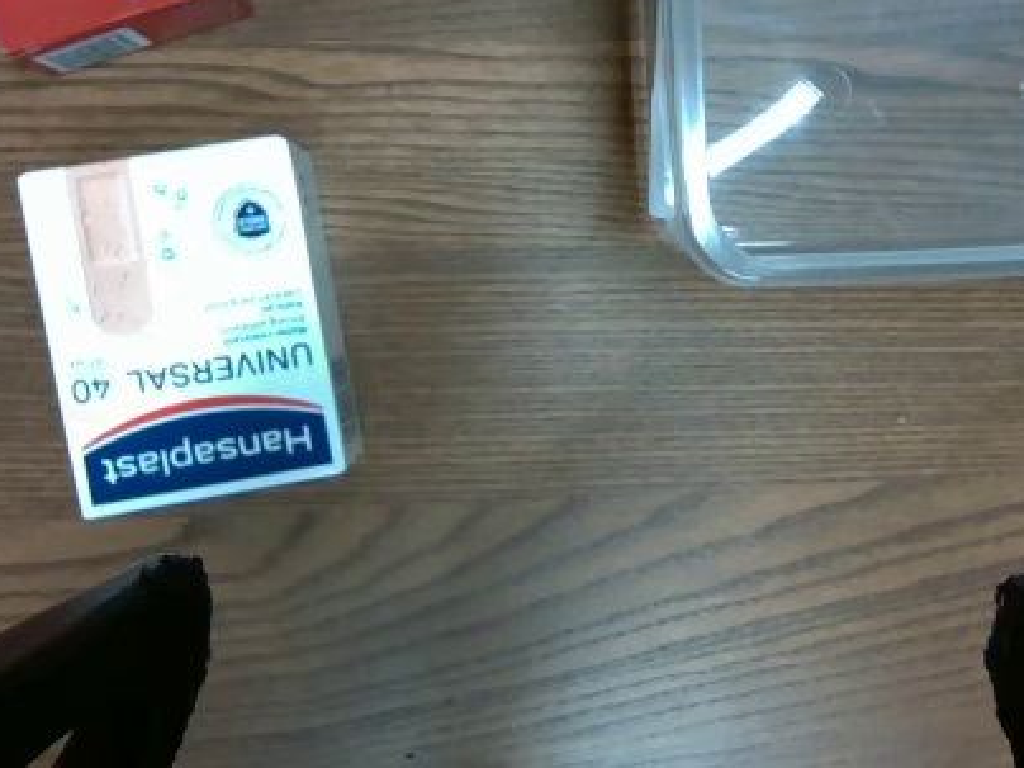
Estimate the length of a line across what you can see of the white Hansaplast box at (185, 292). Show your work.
Actual span ≈ 10.5 cm
Opposite edges: (161, 156), (223, 495)
Apparent span = √((223 - 161)² + (495 - 156)²) = 345 px
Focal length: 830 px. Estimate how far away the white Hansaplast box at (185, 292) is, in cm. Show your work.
Depth = focal length × actual span / apparent span = 830 × 10.5 / 345 = 25.3 cm
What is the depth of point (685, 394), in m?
0.303
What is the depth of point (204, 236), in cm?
25.0
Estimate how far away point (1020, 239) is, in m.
0.315
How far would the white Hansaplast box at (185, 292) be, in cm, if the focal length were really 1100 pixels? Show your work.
Depth = focal length × actual span / apparent span = 1100 × 10.5 / 345 = 33.5 cm
